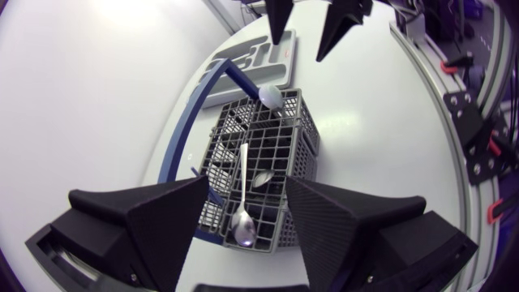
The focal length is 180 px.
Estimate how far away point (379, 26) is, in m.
0.381
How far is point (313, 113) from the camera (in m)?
0.364
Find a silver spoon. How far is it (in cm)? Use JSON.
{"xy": [247, 231], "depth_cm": 17.3}
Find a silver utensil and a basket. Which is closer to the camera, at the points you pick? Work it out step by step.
Silver utensil: pixel (263, 177), depth ≈ 20.2 cm
Basket: pixel (280, 134), depth ≈ 22.9 cm
Depths: 20.2 < 22.9
Closer: silver utensil
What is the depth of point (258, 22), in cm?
83.8
